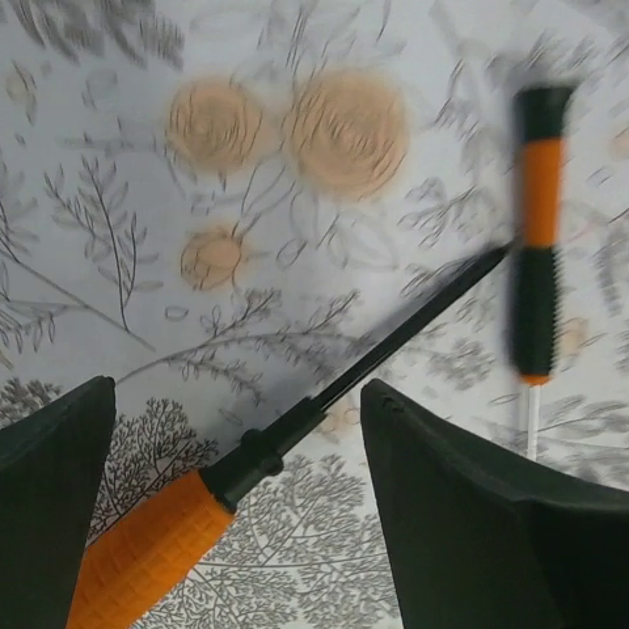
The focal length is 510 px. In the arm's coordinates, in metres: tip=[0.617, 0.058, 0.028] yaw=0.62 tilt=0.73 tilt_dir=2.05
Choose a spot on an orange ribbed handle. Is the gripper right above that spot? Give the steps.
Orange ribbed handle: pixel (130, 569)
Spot straight below the gripper: (229, 371)
Offset right in the picture ≈ -0.031 m
Offset up in the picture ≈ -0.052 m
Picture right, in the arm's axes = (cos(yaw), sin(yaw)) = (cos(0.62), sin(0.62)) = (0.814, 0.581)
Picture up, in the arm's axes = (-sin(yaw), cos(yaw)) = (-0.581, 0.814)
Move = offset right * picture right + offset up * picture up = -0.031 * (0.814, 0.581) + (-0.052) * (-0.581, 0.814) = (0.005, -0.060) m
Goal = tip + move = (0.617, 0.058) + (0.005, -0.060) = (0.622, -0.002) m
Length of the move = sqrt(0.005^2 + (-0.060)^2) = 0.060 m
Lined up (within 0.02 m)? 0.060 >= 0.02, so no
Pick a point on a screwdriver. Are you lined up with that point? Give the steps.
Screwdriver: pixel (543, 104)
Spot straight below the gripper: (229, 371)
Offset right in the picture ≈ 0.093 m
Offset up in the picture ≈ 0.084 m
Picture right, in the arm's axes = (cos(yaw), sin(yaw)) = (cos(0.62), sin(0.62)) = (0.814, 0.581)
Picture up, in the arm's axes = (-sin(yaw), cos(yaw)) = (-0.581, 0.814)
Move = offset right * picture right + offset up * picture up = 0.093 * (0.814, 0.581) + 0.084 * (-0.581, 0.814) = (0.027, 0.122) m
Goal = tip + move = (0.617, 0.058) + (0.027, 0.122) = (0.644, 0.180) m
Length of the move = sqrt(0.027^2 + 0.122^2) = 0.125 m
Lined up (within 0.02 m)? 0.125 >= 0.02, so no
